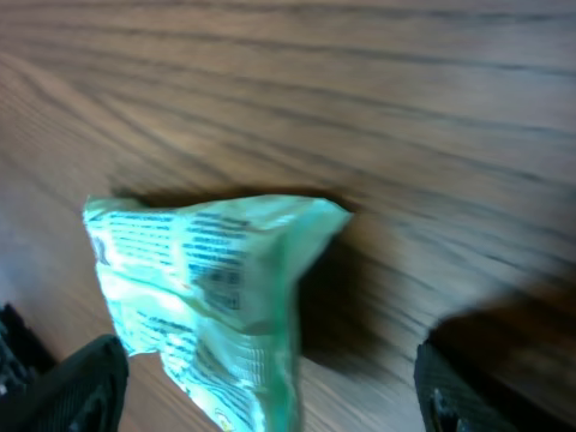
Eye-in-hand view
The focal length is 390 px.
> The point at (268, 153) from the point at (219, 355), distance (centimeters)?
~5.8 cm
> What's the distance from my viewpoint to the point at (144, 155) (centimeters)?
~14.3 cm
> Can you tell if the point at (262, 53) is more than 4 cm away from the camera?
yes
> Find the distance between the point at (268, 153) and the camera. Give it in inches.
~4.1 in
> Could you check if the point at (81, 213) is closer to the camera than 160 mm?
no
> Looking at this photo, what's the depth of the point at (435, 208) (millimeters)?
~81 mm
